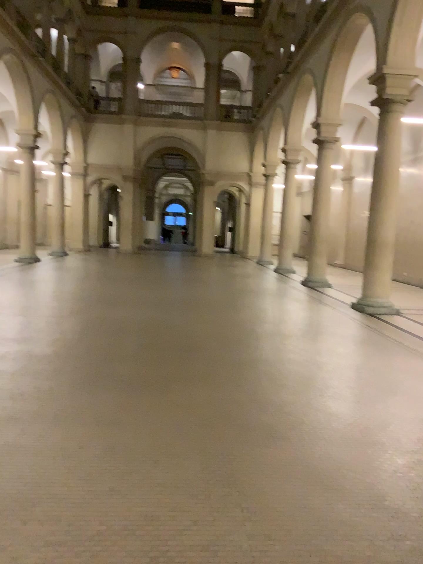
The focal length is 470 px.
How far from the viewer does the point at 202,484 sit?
2.74m

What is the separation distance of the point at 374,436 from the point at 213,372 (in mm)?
1791

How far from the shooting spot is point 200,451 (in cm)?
314

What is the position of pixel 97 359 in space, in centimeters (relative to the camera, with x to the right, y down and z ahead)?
(-121, 89, 499)

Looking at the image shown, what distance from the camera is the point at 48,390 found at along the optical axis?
13.5 ft

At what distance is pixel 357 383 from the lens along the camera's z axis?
4672mm

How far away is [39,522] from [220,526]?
91 cm

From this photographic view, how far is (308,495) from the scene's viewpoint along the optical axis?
2686mm

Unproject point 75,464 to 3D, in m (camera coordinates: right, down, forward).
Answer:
(-0.84, 1.17, 2.90)

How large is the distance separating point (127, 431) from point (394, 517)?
71.3 inches

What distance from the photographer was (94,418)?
11.7 feet

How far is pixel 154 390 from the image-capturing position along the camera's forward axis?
13.9 ft

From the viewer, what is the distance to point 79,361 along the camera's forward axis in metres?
4.89

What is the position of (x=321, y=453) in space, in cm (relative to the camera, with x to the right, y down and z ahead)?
(76, 121, 319)

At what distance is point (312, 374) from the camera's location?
4883 mm

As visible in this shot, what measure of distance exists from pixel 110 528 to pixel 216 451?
98 centimetres
